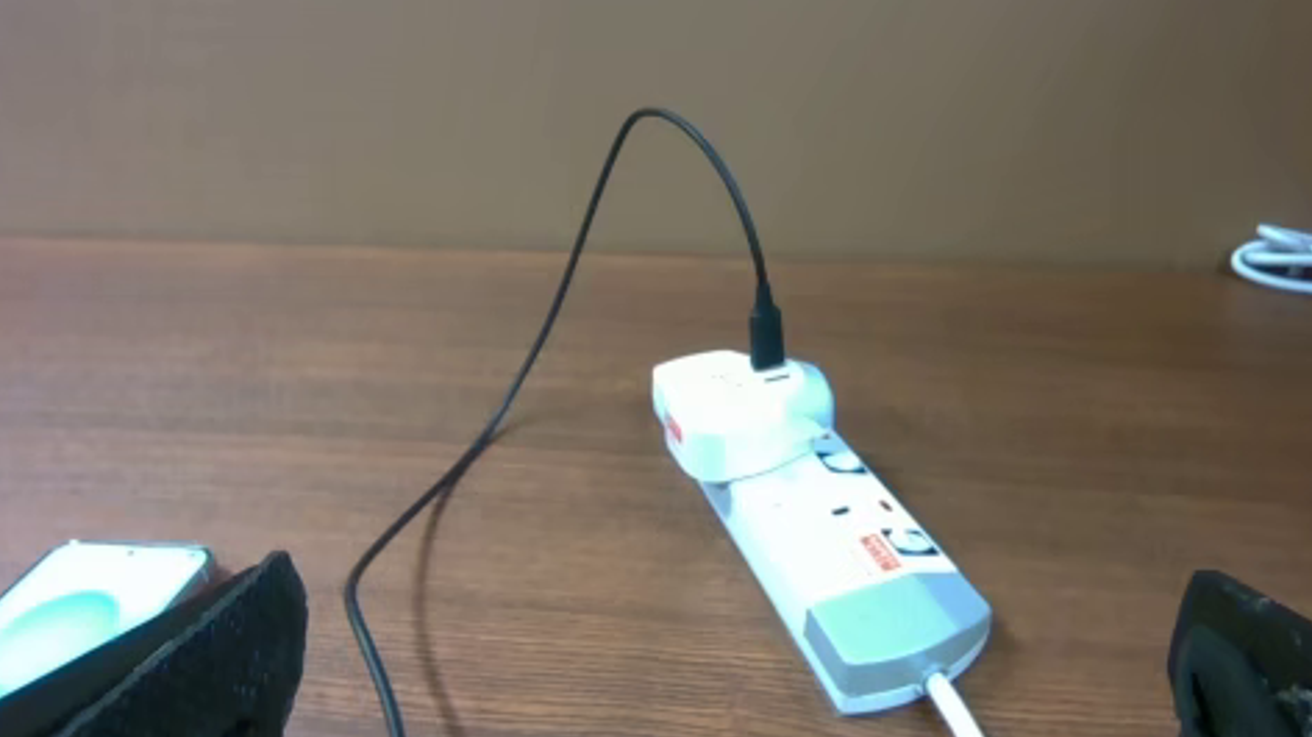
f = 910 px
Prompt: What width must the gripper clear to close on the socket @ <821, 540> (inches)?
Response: 2.7

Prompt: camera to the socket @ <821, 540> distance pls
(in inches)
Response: 13.5

